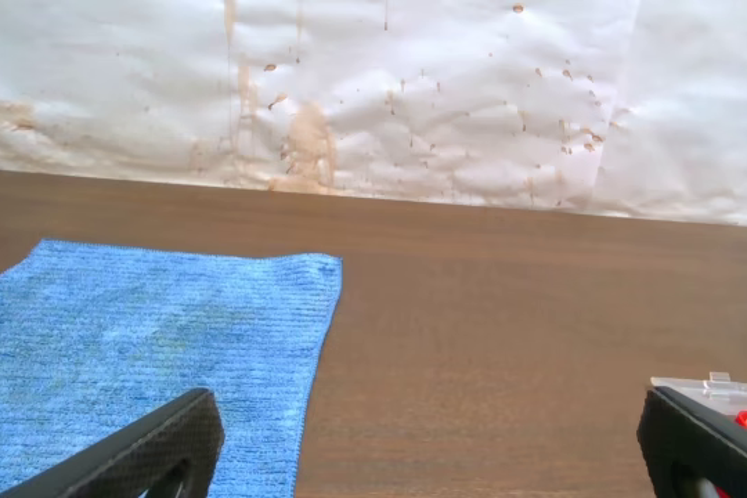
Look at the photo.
- How far is the cloth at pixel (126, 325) from my fingertips? [inches] Round it.
= 13
